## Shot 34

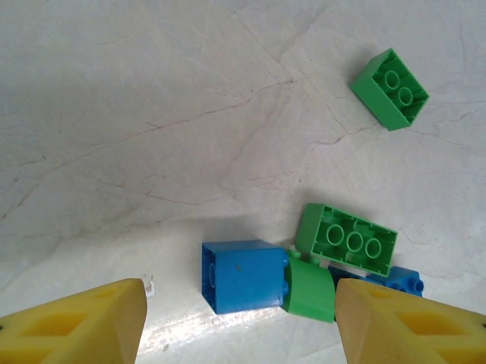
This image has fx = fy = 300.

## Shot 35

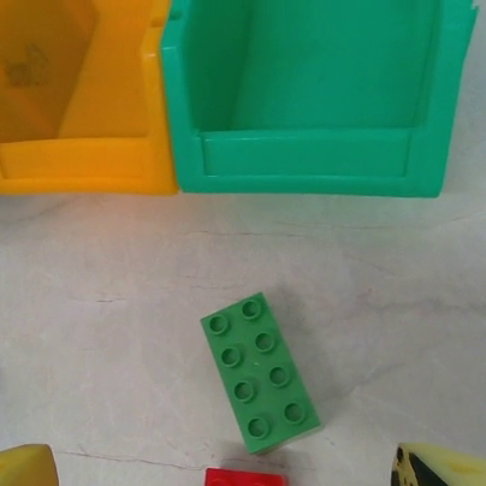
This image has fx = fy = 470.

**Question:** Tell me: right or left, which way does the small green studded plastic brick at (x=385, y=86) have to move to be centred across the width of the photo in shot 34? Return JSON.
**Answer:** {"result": "left"}

